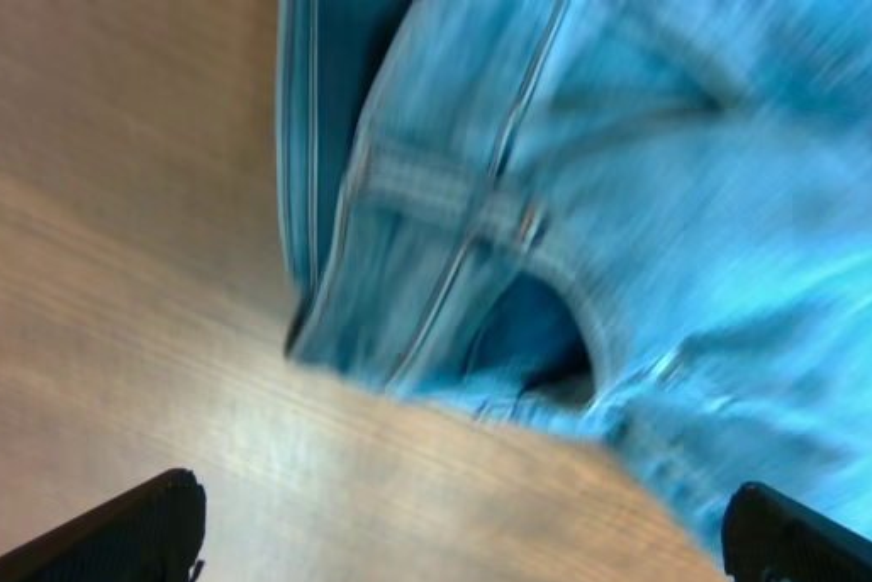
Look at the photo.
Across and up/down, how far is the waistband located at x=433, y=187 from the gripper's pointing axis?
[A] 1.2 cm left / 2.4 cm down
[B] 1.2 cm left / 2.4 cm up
B
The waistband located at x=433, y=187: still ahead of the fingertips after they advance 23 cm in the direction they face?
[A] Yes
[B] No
B
